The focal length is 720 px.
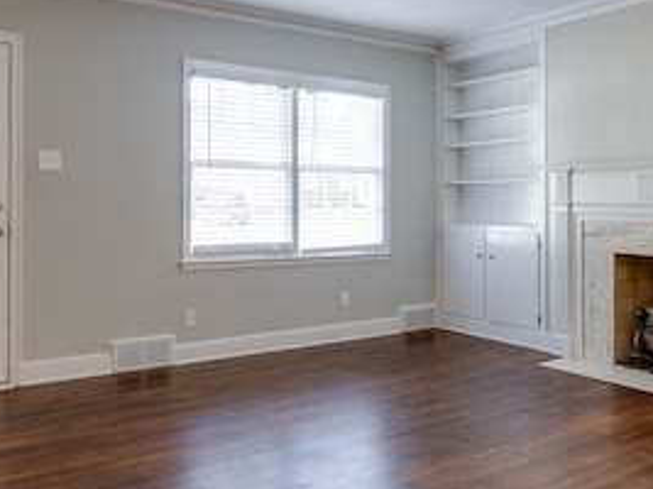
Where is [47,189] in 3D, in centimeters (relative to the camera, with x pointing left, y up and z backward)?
(178, 36, -454)

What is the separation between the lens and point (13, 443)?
3469 millimetres

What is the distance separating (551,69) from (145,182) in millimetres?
3128

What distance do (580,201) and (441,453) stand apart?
256 cm

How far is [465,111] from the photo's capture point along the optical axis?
6.45m

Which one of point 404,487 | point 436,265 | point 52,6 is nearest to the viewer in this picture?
point 404,487

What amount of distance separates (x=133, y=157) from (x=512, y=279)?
308 cm

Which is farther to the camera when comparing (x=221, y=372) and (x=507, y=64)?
(x=507, y=64)

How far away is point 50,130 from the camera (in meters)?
4.53

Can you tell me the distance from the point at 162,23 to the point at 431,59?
2.57 m

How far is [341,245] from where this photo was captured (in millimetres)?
5944

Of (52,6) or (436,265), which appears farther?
(436,265)

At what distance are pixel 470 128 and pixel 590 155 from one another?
1469 mm

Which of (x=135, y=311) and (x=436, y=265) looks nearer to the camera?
(x=135, y=311)

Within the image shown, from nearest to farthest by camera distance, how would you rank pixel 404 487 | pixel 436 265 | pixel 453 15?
pixel 404 487
pixel 453 15
pixel 436 265

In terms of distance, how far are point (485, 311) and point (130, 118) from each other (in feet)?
10.6

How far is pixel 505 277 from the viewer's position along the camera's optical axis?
5863 millimetres

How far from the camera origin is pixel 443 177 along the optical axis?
6.47 metres

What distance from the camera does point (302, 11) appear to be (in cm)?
529

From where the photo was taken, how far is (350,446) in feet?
11.3

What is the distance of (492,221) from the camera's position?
6326 mm

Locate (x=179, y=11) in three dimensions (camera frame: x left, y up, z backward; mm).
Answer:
(1042, 1666, -4975)

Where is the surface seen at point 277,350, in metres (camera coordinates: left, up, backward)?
(0.37, -0.79, -5.52)
